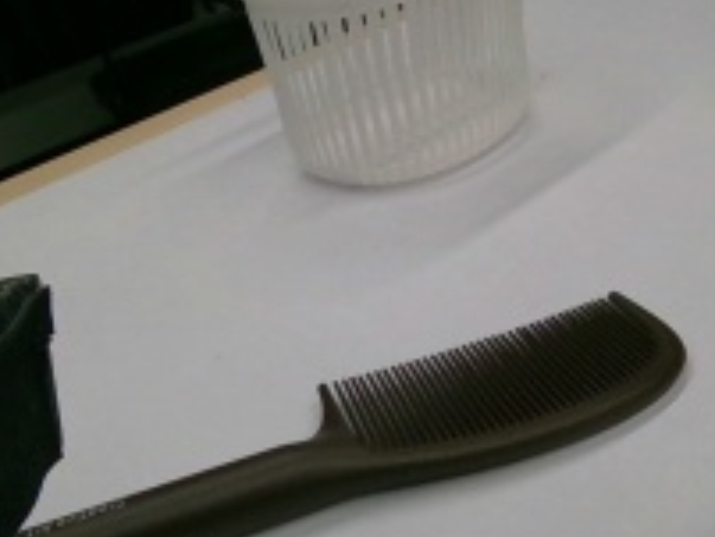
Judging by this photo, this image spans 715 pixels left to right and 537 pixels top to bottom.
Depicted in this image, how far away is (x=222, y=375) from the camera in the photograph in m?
0.26

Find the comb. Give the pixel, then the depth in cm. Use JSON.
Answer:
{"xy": [407, 424], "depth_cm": 21.6}

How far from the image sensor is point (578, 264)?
0.915 ft

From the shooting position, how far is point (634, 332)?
236mm

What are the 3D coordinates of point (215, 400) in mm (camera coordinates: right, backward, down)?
(-46, -253, 43)

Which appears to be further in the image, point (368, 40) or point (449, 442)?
point (368, 40)

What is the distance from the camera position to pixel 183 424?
0.25 metres

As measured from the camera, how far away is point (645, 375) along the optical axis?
218mm

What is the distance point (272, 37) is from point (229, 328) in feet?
0.43

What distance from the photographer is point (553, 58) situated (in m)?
0.47

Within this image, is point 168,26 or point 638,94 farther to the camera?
point 168,26

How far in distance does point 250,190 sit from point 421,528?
0.23 meters

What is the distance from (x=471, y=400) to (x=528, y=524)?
0.142ft

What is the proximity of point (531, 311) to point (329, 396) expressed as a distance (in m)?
0.08

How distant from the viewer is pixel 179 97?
1265 mm

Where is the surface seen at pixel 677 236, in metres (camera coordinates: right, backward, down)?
(0.118, -0.281, -0.012)

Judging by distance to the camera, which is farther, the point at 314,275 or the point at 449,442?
the point at 314,275

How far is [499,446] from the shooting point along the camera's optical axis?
0.20m
